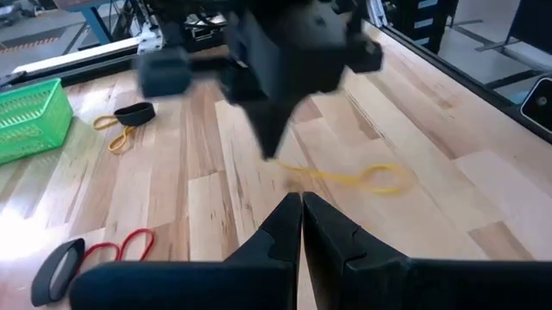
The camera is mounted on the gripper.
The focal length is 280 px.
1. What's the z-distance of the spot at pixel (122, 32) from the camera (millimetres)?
Roughly 1768 millimetres from the viewpoint.
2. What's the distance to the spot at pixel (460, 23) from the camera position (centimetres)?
About 222.7 centimetres from the camera.
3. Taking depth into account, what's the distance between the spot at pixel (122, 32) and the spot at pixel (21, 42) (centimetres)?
That's roughly 307.3 centimetres.
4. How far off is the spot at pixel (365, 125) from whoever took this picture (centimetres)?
It's about 33.1 centimetres away.
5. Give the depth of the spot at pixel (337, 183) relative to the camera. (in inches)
Around 10.9 inches.
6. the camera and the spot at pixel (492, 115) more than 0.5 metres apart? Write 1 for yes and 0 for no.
0
